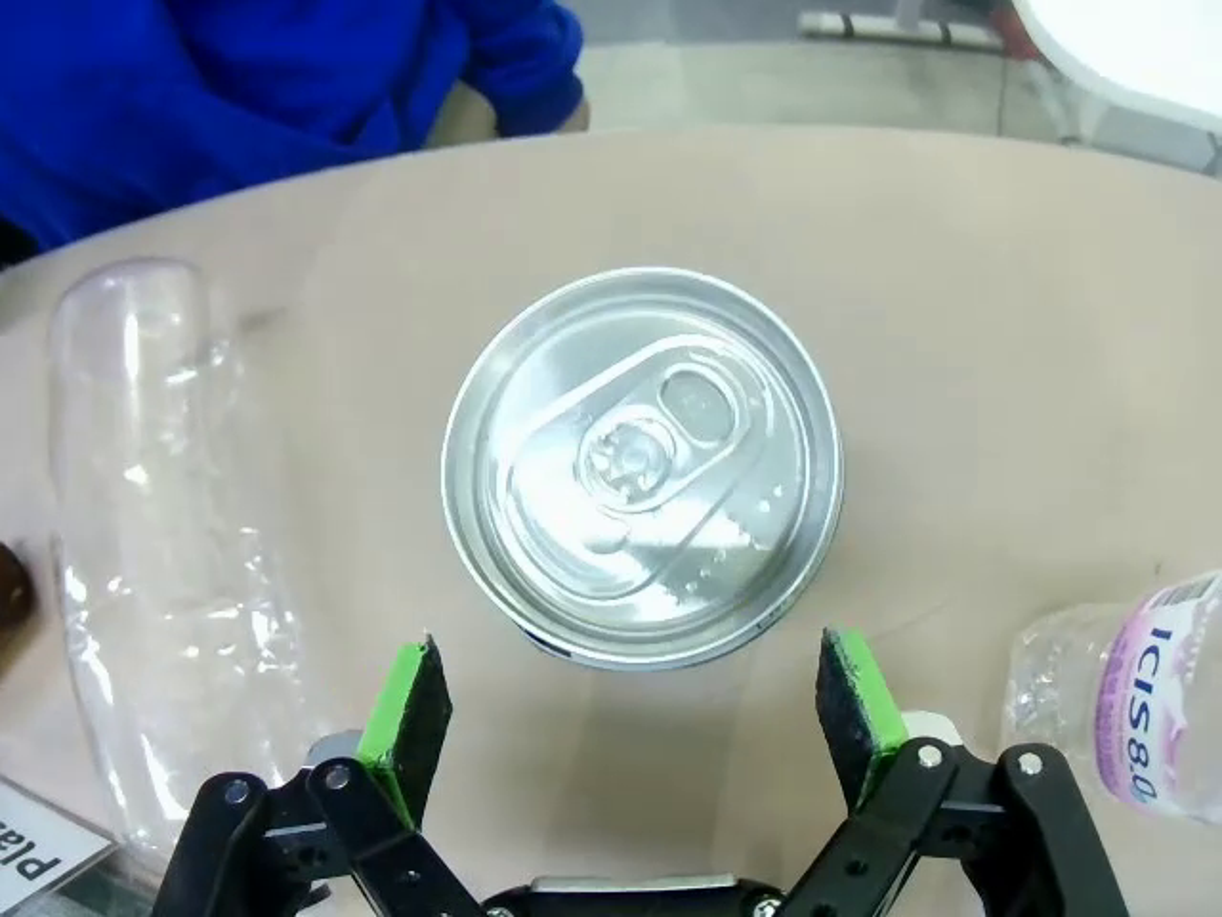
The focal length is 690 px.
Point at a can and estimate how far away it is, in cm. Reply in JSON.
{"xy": [642, 463], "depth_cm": 9.4}
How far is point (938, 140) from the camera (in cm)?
24.0
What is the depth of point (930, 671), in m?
0.20
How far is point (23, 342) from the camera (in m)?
0.29
